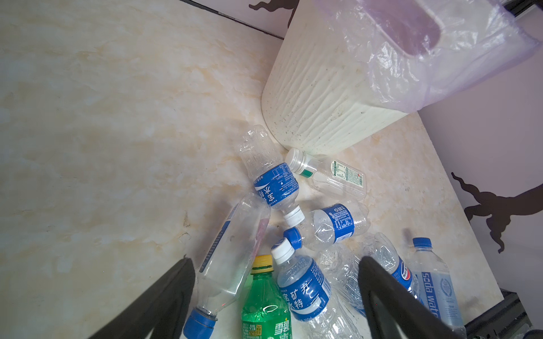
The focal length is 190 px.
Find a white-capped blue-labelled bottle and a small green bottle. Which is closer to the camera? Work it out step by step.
White-capped blue-labelled bottle: at (276, 184), depth ≈ 28.6 cm
Small green bottle: at (266, 312), depth ≈ 22.8 cm
Comparison: 22.8 < 28.6
Closer to the camera: small green bottle
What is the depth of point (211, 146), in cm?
32.6
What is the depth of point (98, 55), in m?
0.301
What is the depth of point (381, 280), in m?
0.076
